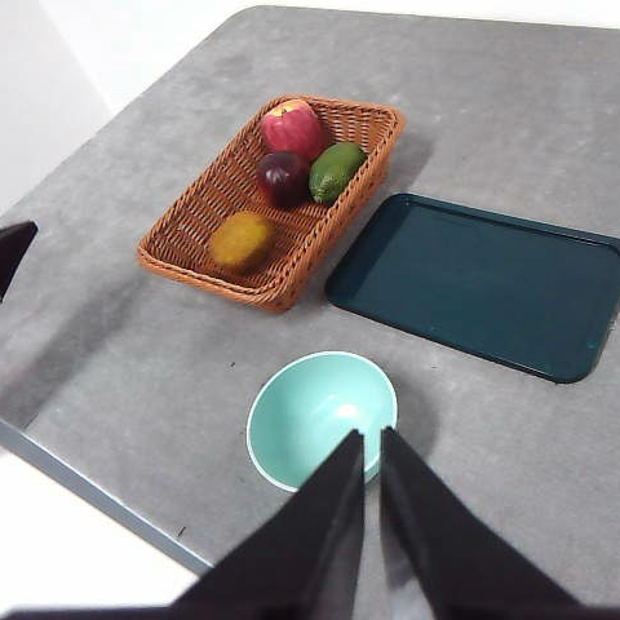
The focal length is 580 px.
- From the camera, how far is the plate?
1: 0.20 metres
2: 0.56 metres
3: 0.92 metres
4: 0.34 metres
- 2
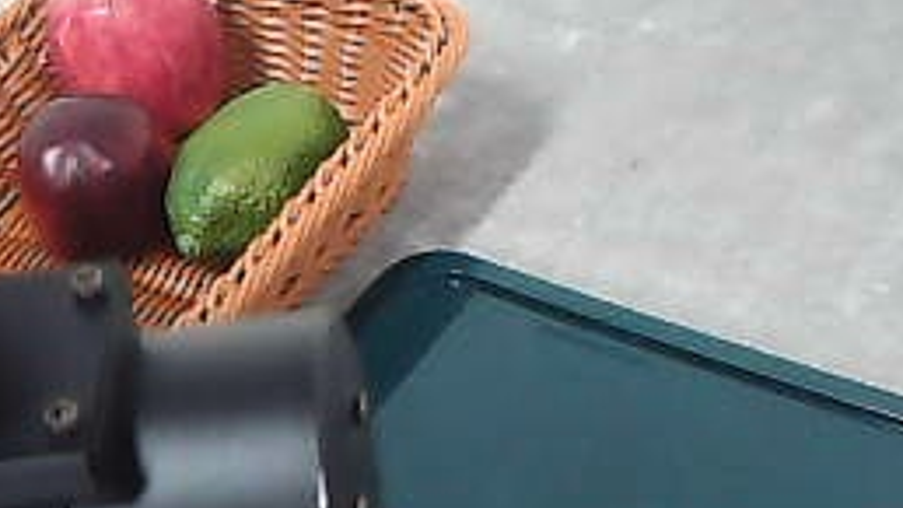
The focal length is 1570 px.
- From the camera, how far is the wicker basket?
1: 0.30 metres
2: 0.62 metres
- 2
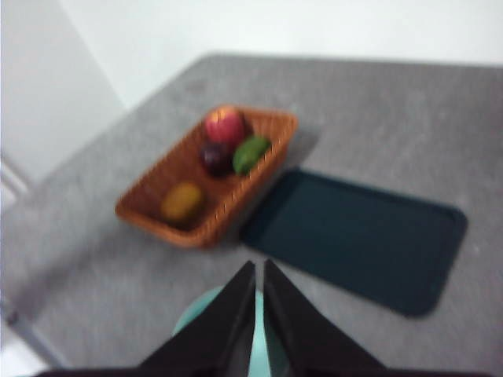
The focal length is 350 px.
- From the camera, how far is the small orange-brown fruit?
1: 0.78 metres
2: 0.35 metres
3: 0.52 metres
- 3
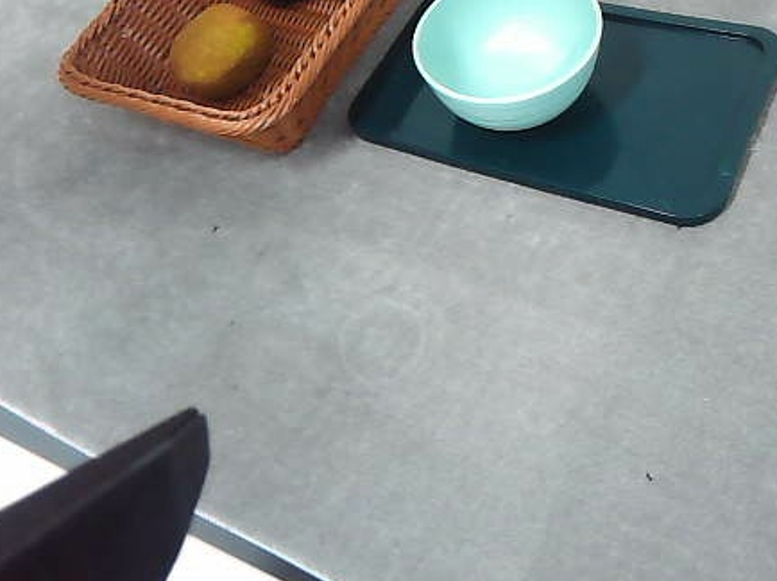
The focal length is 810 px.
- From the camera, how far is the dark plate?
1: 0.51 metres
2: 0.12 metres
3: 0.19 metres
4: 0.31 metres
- 1
